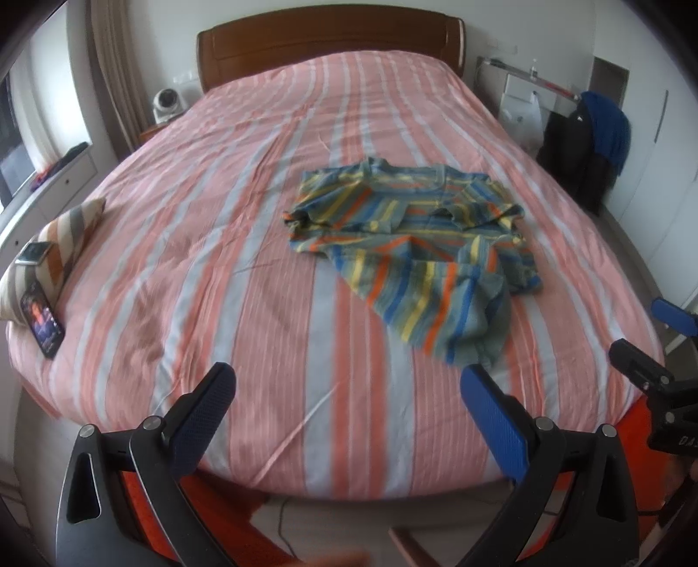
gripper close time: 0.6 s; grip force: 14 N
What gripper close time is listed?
0.6 s
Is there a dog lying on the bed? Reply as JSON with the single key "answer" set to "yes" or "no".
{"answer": "no"}
I'd like the distance from the camera to the point at (501,452).
about 6.4 cm
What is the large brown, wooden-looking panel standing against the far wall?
It is the headboard of the bed.
Please tell me the depth of the spot at (166,103) as seen from the camera.
about 131.9 cm
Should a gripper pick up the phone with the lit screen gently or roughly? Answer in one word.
Gently
